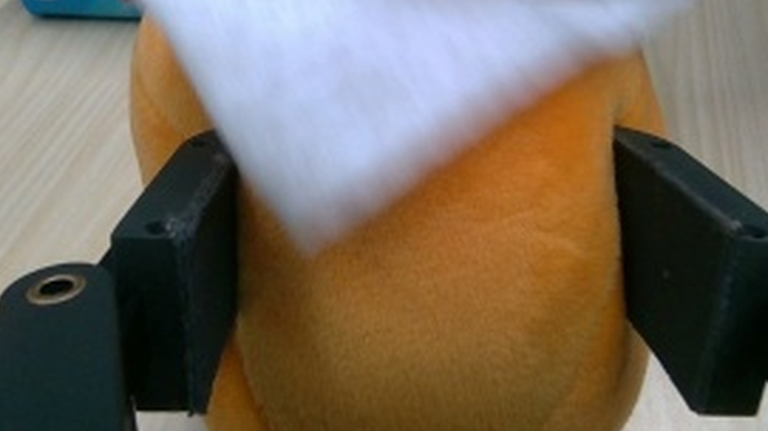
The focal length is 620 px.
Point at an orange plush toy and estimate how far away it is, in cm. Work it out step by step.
Pixel: (435, 327)
Opposite edges: (240, 262), (615, 259)
Size in the image = √((615 − 240)² + (262 − 259)²) = 375 px
Real size ≈ 5.2 cm
Depth = focal length × real size / size in the image = 620 × 5.2 / 375 = 8.6 cm
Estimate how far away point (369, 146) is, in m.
0.089
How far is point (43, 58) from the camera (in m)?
0.292
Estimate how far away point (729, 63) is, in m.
0.237
